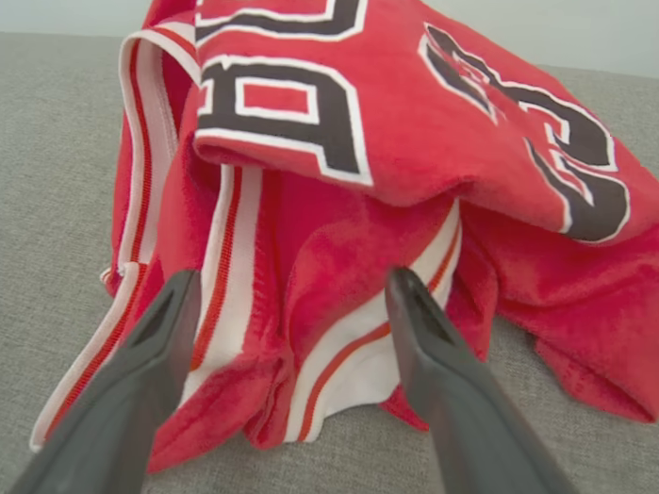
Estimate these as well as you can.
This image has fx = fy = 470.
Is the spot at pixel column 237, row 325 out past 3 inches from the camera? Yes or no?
yes
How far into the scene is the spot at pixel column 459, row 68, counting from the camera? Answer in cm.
13.7 centimetres
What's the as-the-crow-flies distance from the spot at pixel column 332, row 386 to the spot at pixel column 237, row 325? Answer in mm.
43 millimetres
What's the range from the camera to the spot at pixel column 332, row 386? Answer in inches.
6.0 inches
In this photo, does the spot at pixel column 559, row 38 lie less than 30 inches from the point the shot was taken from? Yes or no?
yes
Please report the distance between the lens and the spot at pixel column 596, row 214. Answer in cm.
13.0 centimetres
